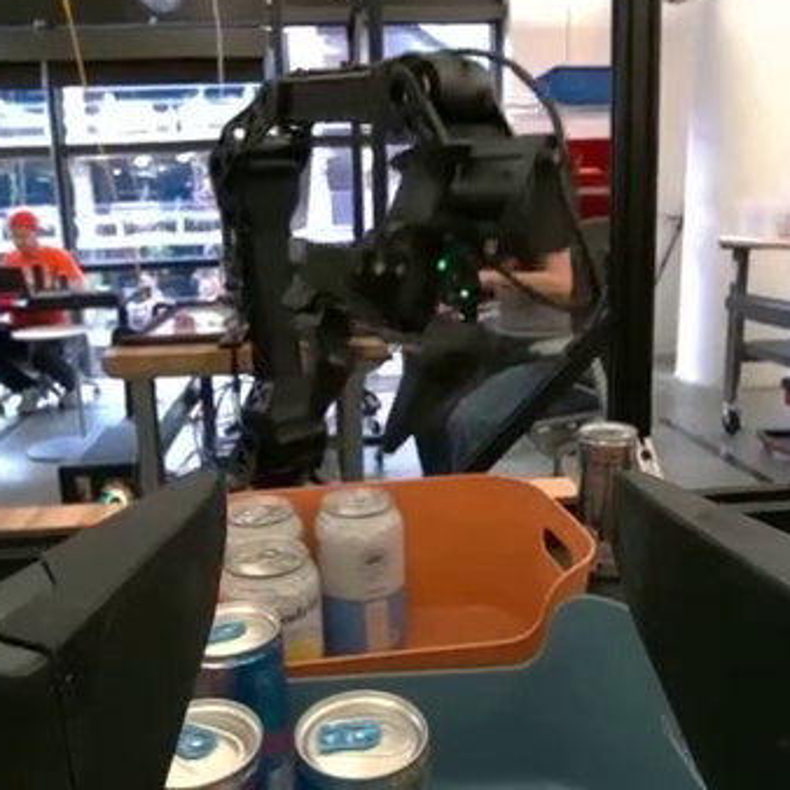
Q1. After a horizontal flip of this frame, like a selfie preview, where would the blue bin at <557, 723> appear: left or right?
A1. left

Q2. If the blue can at <239, 676> is the target, which direction of camera turn would correct the aim, right or left?
A2. left

Q3. Does the blue can at <239, 676> appear somewhere other than right of the photo's centre?
A3. yes

